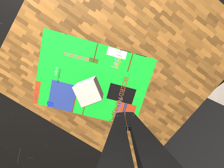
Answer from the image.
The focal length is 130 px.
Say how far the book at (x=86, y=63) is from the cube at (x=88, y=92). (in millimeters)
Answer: Looks like 61 mm.
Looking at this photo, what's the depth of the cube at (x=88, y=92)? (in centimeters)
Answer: Roughly 22.8 cm from the viewpoint.
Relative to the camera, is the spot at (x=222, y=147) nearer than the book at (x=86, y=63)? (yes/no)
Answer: No
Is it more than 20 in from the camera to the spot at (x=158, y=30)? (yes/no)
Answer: No
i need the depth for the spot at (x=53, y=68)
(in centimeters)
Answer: 25.8 cm.
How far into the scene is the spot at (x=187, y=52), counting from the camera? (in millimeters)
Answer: Somewhere near 277 mm.
